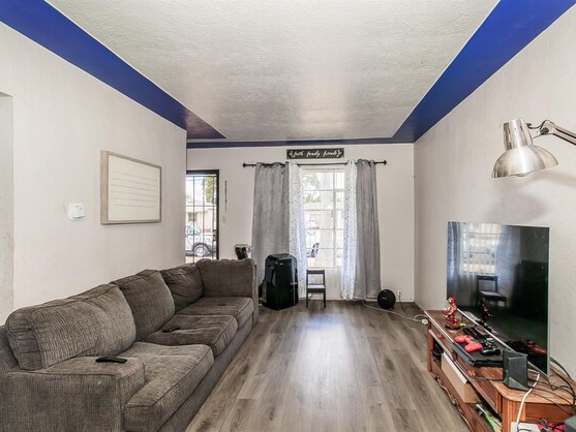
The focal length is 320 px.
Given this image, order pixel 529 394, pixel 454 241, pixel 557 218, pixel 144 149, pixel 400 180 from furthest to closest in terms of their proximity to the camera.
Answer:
pixel 400 180 → pixel 144 149 → pixel 454 241 → pixel 557 218 → pixel 529 394

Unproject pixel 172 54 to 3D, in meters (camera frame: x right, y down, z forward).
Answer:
(-0.80, -1.13, 2.29)

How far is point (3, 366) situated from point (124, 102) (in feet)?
7.55

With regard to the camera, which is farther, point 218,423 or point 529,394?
point 218,423

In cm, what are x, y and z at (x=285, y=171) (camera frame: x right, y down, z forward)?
(-2, -72, 518)

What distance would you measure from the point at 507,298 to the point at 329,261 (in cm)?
353

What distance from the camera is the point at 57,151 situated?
2.37 m

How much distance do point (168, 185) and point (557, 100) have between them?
146 inches

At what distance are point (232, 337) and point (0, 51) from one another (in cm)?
258

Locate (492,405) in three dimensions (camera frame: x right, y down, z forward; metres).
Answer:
(1.07, 0.99, 1.63)

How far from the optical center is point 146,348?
7.93 feet

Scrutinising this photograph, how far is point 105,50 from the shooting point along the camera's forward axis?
2.27 m

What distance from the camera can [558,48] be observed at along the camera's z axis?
1743mm

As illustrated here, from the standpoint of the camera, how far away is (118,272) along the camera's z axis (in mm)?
3017

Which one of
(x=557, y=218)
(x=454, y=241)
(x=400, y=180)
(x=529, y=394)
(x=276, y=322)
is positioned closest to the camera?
(x=529, y=394)

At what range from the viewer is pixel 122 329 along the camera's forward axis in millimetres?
2288

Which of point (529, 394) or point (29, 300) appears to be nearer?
point (529, 394)

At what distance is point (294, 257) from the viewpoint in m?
4.91

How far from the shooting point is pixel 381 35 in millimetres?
1980

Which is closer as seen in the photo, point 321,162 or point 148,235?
point 148,235

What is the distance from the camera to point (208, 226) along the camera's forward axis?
5496 mm

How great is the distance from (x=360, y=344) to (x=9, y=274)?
9.86 feet

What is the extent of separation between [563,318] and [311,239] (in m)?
3.78
